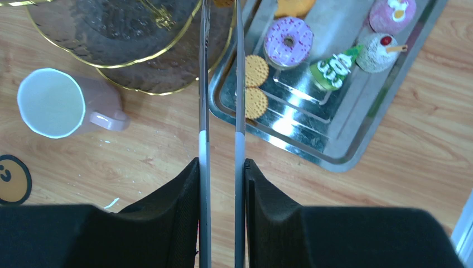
If the goal is to get the green cake at x=331, y=72 nearer the photo's vertical midline, should I tap its right or left side?
[1] left
[2] right
2
If this photo were placed immediately to the right of another photo, would the green cake at x=331, y=72 be closer to the join than to this photo's outer edge?
[1] yes
[2] no
2
Which way should the camera turn, left or right, for the tray at x=321, y=124 to leave the frame before whatever is at the centre of the current view does?
[1] right
[2] left
2
